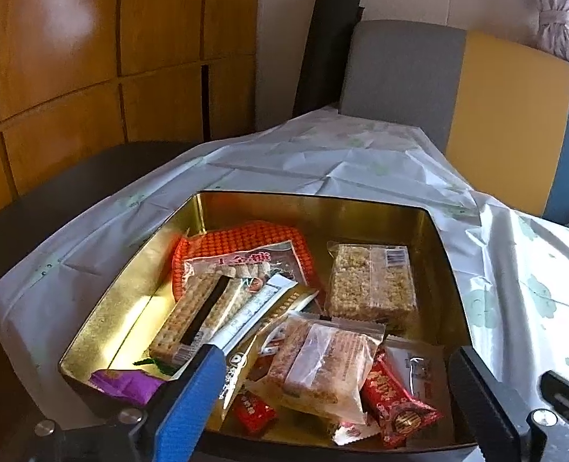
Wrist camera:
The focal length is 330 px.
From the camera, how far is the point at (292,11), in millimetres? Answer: 1215 mm.
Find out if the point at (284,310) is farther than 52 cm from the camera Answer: No.
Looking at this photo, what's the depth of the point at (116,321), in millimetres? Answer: 249 mm.
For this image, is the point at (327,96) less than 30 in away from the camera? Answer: No.
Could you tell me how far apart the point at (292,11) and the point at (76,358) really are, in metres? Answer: 1.464 m.
